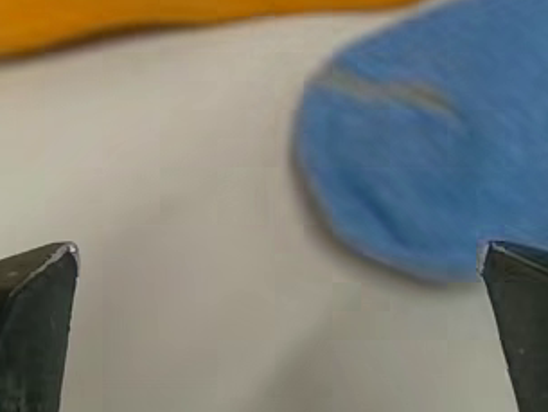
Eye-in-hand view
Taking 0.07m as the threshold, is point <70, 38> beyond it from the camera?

yes

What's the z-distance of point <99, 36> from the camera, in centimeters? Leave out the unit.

16.9

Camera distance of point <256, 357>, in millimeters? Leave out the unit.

138

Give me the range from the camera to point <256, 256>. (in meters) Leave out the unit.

0.151

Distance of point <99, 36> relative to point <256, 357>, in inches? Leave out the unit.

3.4

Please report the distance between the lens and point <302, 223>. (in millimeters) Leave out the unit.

158

